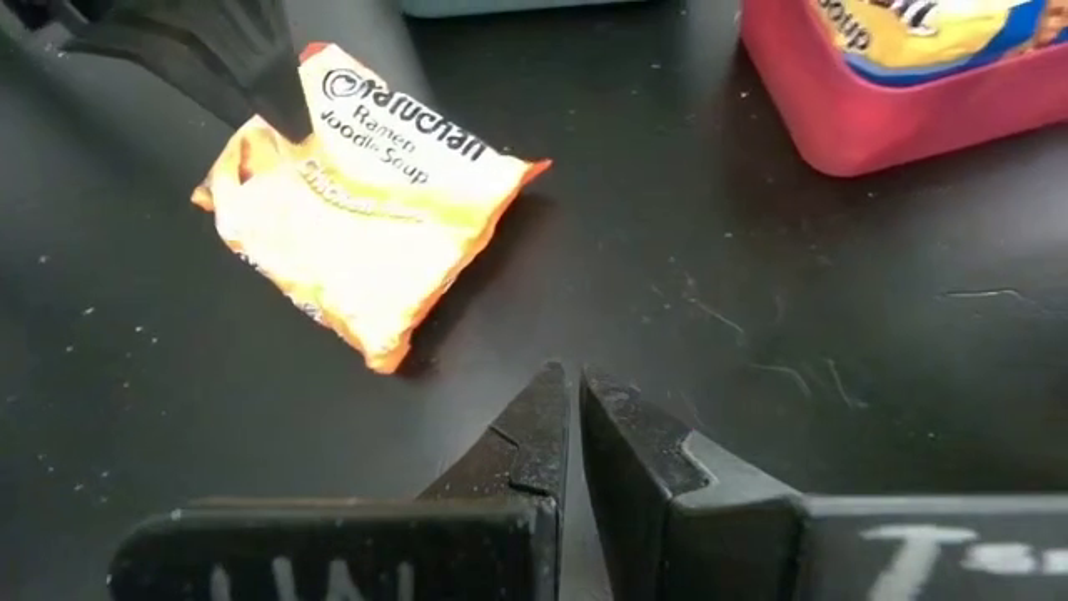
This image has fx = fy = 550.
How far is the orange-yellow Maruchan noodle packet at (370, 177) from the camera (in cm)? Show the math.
Real span ≈ 10.4 cm
Opposite edges: (285, 291), (424, 105)
Apparent span = sqrt((424 - 285)^2 + (291 - 105)^2) = 232 px
Distance = focal length * real span / apparent span = 550 * 10.4 / 232 = 24.7 cm
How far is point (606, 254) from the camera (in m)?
0.253
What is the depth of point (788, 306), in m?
0.231
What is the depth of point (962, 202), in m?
0.235
